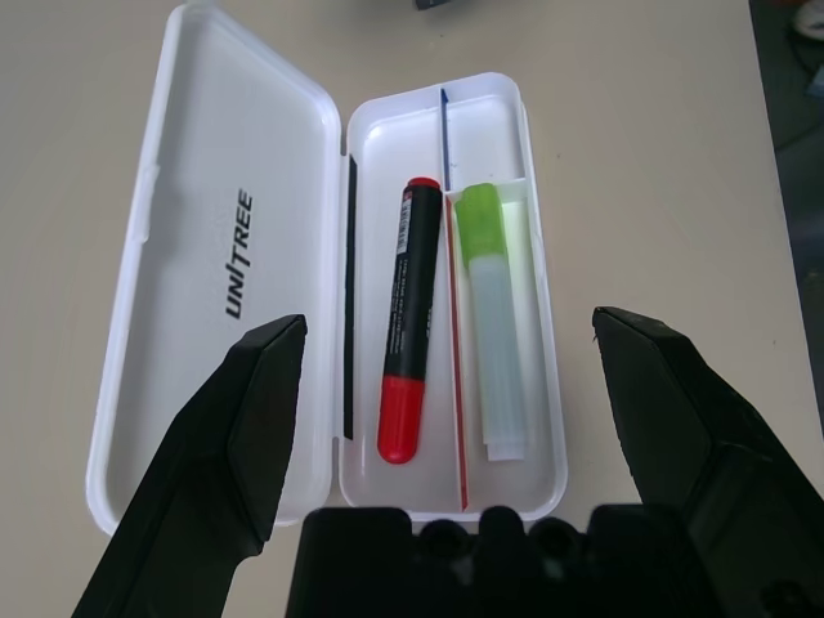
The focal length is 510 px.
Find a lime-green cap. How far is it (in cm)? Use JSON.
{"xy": [479, 211], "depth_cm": 21.4}
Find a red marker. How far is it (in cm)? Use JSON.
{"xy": [416, 256], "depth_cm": 22.1}
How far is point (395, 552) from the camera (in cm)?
6.0
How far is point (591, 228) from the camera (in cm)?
22.1
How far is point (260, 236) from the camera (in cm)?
20.8
